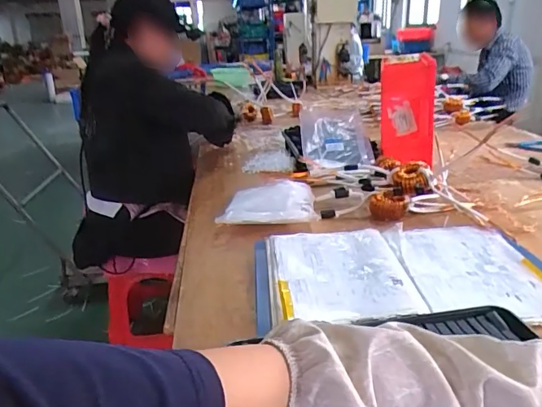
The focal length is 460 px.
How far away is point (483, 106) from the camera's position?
2.048 metres

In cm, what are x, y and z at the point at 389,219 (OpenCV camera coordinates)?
(26.3, 3.5, 102.5)

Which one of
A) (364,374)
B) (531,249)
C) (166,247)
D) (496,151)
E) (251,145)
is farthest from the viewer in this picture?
(251,145)

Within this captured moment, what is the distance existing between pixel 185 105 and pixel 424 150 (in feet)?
2.454

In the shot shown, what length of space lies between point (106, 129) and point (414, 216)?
2.990 feet

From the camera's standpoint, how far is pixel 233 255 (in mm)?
876

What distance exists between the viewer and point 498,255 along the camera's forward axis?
0.814m

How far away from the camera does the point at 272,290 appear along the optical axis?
0.723m

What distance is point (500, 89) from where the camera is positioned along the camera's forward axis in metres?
2.283

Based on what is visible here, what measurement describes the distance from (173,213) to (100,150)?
11.48 inches

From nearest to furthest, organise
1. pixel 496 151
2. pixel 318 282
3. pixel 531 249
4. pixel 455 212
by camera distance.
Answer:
1. pixel 318 282
2. pixel 531 249
3. pixel 455 212
4. pixel 496 151

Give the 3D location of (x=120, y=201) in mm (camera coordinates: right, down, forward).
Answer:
(-476, -6, 1464)

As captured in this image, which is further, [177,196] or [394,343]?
[177,196]

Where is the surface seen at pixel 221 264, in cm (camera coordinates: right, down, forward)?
(-9.0, 11.1, 84.6)

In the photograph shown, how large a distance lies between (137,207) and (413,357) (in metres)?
1.214

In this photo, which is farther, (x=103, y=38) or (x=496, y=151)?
(x=103, y=38)

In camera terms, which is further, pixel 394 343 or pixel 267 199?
pixel 267 199

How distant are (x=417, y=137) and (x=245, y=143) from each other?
2.359 ft

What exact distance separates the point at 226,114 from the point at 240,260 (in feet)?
2.334

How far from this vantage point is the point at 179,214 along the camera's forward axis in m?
1.487

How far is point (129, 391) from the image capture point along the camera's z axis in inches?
10.03

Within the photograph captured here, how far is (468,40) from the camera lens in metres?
2.439

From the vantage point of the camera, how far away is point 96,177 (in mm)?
1439
